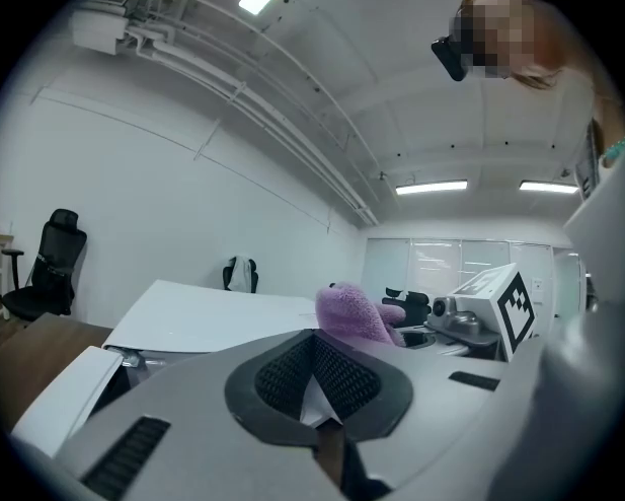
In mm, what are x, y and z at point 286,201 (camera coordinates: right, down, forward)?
(-413, -775, 2329)

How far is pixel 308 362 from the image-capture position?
0.096 metres

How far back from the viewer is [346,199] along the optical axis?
2927mm

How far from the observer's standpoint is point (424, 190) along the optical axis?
2.301m

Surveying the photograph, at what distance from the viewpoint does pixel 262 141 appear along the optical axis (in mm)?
1959

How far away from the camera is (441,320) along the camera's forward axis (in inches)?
5.13

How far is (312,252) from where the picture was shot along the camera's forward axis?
2.781 m

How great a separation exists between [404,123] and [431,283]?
317.9cm

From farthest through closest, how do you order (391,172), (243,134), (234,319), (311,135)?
(391,172)
(311,135)
(243,134)
(234,319)

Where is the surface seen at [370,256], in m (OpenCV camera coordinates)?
(1.493, 0.141, 3.818)

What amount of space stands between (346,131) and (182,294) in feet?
10.769

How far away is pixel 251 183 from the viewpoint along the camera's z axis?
74.46 inches

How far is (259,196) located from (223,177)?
1.761 feet

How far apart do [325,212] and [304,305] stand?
2833 millimetres

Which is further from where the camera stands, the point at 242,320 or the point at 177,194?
the point at 177,194

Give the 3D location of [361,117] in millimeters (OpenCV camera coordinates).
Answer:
(845, -2320, 2120)

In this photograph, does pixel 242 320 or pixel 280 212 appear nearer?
pixel 242 320

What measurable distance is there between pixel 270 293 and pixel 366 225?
313.6 cm

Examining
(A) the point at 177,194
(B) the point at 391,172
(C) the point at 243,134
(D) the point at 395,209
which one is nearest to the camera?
(A) the point at 177,194

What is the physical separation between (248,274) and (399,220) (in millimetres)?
3625

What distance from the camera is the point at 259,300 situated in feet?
1.178

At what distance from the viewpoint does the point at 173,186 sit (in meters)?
1.208

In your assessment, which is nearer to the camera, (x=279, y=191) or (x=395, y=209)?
(x=279, y=191)
